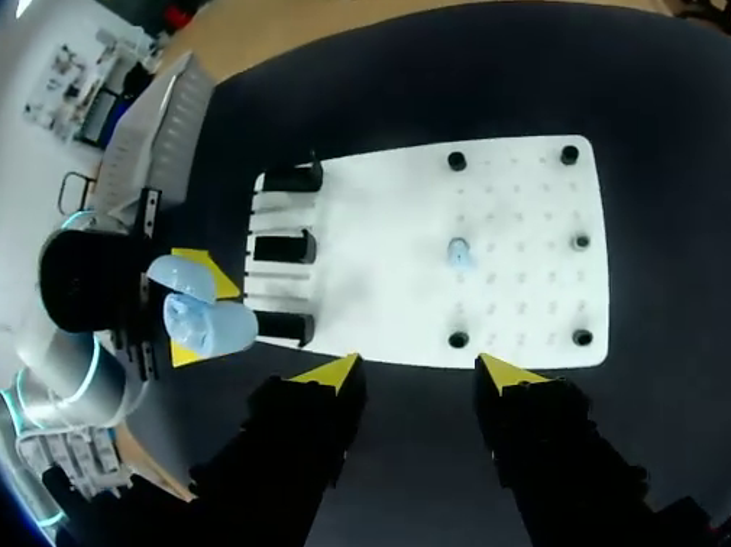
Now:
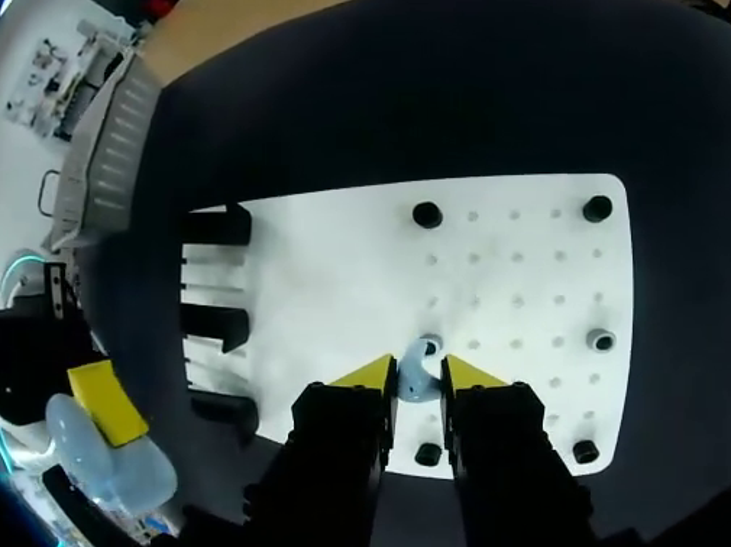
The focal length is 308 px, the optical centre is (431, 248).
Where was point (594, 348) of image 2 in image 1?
[575, 246]
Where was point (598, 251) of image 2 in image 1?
[573, 183]
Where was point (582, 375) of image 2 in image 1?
[571, 271]
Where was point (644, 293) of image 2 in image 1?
[612, 214]
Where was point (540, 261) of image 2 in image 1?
[533, 190]
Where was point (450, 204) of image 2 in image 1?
[472, 155]
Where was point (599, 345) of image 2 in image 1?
[579, 243]
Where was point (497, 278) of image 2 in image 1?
[504, 201]
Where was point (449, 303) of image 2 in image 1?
[472, 219]
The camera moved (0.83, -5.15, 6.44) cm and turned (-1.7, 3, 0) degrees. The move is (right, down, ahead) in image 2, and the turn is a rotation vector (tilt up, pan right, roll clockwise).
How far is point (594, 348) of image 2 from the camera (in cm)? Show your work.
Same point in image 1: (575, 246)
Lens distortion: too large to triangulate
Depth: about 12.2 cm
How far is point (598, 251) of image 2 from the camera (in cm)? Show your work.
Same point in image 1: (573, 183)
Lens distortion: too large to triangulate
Depth: about 13.1 cm
